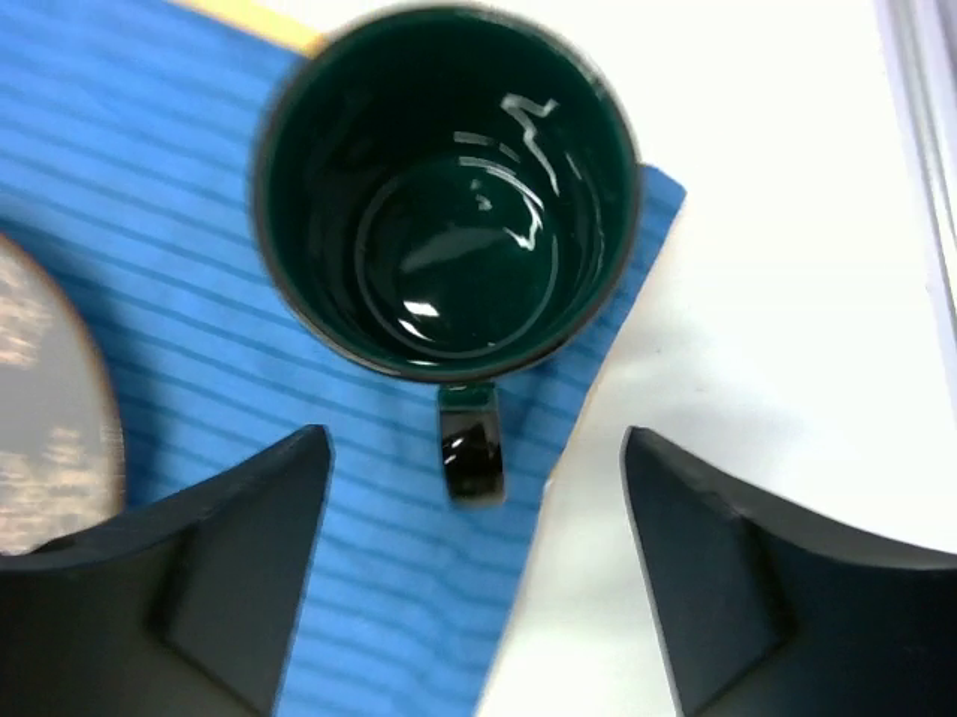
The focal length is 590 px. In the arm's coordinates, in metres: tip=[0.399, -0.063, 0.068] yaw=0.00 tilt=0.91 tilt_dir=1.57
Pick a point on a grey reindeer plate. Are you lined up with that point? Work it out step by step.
Grey reindeer plate: pixel (62, 439)
Spot straight below the gripper: (473, 438)
Error right in the picture ≈ -0.145 m
Error up in the picture ≈ -0.004 m
Picture right, in the arm's axes = (cos(yaw), sin(yaw)) = (cos(0.00), sin(0.00)) = (1.000, 0.000)
Picture up, in the arm's axes = (-sin(yaw), cos(yaw)) = (0.000, 1.000)
Move = error right * picture right + error up * picture up = -0.145 * (1.000, 0.000) + (-0.004) * (0.000, 1.000) = (-0.145, -0.004) m
Target = tip + move = (0.399, -0.063) + (-0.145, -0.004) = (0.254, -0.067) m
Distance to move = sqrt((-0.145)^2 + (-0.004)^2) = 0.145 m
Lined up (within 0.02 m)? 0.145 >= 0.02, so no
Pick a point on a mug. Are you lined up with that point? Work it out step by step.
Mug: pixel (446, 178)
Spot straight below the gripper: (473, 438)
Error right in the picture ≈ -0.010 m
Error up in the picture ≈ 0.085 m
Picture right, in the arm's axes = (cos(yaw), sin(yaw)) = (cos(0.00), sin(0.00)) = (1.000, 0.000)
Picture up, in the arm's axes = (-sin(yaw), cos(yaw)) = (0.000, 1.000)
Move = error right * picture right + error up * picture up = -0.010 * (1.000, 0.000) + 0.085 * (0.000, 1.000) = (-0.010, 0.085) m
Target = tip + move = (0.399, -0.063) + (-0.010, 0.085) = (0.389, 0.022) m
Distance to move = sqrt((-0.010)^2 + 0.085^2) = 0.086 m
Lined up (within 0.02 m)? 0.086 >= 0.02, so no
